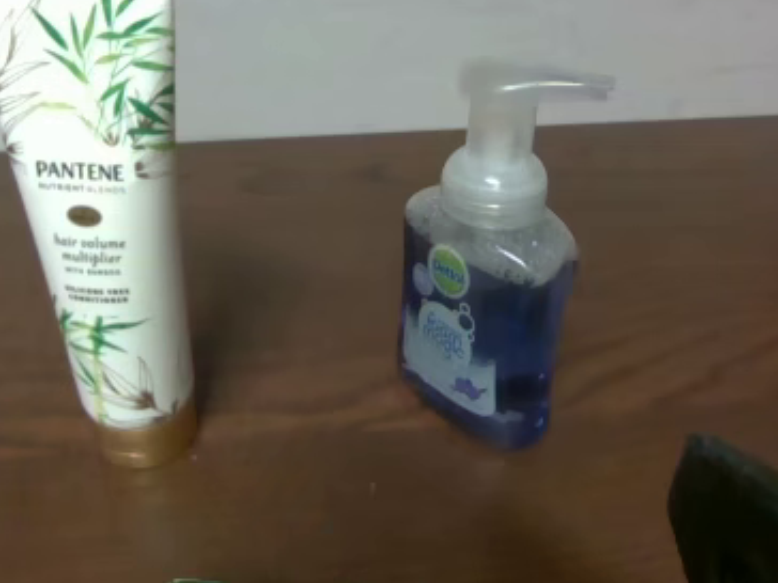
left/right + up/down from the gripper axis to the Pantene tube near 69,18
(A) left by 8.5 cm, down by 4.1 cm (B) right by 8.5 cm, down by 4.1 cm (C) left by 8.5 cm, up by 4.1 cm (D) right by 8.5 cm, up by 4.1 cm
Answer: (C)
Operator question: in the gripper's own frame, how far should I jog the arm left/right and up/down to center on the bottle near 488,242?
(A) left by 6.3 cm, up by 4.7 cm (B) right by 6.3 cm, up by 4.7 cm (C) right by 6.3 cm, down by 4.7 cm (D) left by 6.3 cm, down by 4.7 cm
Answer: (C)
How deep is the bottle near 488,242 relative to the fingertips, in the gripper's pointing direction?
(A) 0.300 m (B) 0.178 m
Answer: (B)
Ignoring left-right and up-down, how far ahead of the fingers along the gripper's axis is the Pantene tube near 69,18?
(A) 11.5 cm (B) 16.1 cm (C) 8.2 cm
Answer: (B)
